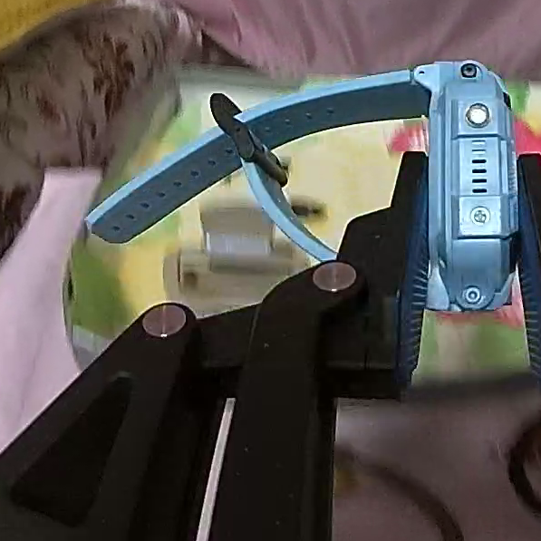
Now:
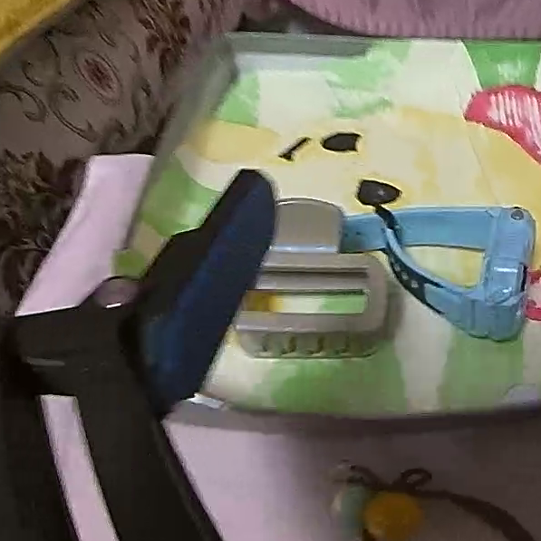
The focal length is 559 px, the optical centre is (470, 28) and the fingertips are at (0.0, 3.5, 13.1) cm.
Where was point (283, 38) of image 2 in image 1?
[223, 77]
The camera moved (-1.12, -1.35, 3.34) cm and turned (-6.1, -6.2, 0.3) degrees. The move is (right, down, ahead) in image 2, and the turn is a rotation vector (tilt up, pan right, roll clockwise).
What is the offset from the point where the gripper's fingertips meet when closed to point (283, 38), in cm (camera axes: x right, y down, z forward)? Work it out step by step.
Same point in image 1: (223, 77)
Lens distortion: too large to triangulate
Depth ~ 34.4 cm
Right of the camera ~ -12.0 cm
Down from the camera ~ 0.6 cm
Offset = (right, down, depth) - fingertips = (-12.0, 0.6, 34.4) - (0.0, 3.5, 13.1) = (-12.0, -2.9, 21.3) cm
Between the fingers? no
